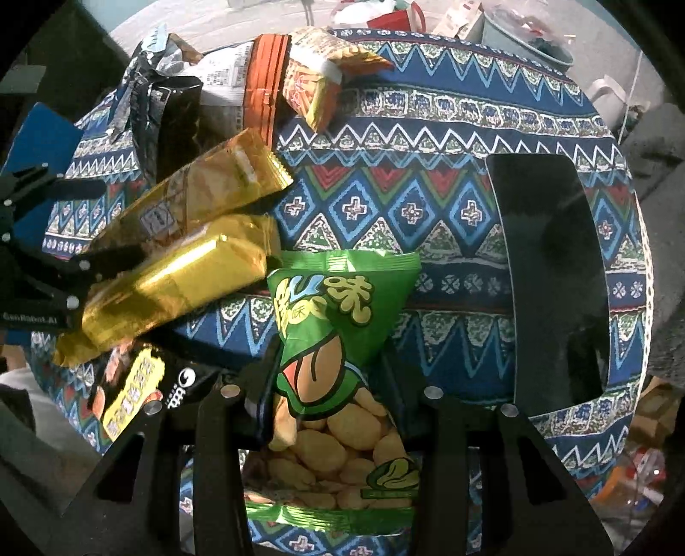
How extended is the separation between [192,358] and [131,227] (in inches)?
3.68

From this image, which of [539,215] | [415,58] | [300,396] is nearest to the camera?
[300,396]

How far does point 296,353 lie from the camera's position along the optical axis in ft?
0.30

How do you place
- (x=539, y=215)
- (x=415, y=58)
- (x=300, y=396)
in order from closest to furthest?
1. (x=300, y=396)
2. (x=539, y=215)
3. (x=415, y=58)

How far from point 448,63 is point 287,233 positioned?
18.1cm

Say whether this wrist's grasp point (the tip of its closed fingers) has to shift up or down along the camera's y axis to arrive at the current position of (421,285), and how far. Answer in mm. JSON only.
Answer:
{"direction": "up", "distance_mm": 32}

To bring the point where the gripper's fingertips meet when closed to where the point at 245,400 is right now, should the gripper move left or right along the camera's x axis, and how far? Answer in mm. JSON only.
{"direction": "left", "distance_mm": 29}

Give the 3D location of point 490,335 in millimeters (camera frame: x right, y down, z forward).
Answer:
(85, 31, 120)

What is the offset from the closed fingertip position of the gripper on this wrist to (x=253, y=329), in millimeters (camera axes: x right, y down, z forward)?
(-46, -6, 16)

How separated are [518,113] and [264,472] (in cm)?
25.9

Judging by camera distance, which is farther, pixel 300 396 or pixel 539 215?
pixel 539 215

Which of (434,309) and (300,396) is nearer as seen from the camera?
(300,396)

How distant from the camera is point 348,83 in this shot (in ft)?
0.52

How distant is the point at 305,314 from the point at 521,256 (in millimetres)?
119

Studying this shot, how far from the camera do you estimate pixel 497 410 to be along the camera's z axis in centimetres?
6.6

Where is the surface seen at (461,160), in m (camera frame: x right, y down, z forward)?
(0.082, -0.074, 0.140)

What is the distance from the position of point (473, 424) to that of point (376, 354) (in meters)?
0.05

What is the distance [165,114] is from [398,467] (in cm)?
20.9

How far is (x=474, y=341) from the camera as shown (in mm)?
122

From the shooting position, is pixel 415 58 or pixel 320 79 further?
pixel 415 58

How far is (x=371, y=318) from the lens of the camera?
0.340ft

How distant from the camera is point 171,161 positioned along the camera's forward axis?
0.14 meters

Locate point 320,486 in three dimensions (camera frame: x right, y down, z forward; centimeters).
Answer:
(-0.4, 7.3, 7.1)

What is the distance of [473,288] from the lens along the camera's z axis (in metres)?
0.13

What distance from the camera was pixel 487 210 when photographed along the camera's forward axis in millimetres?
132

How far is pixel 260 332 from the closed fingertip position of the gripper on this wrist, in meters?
0.04

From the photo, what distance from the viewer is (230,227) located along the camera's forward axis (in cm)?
13.4
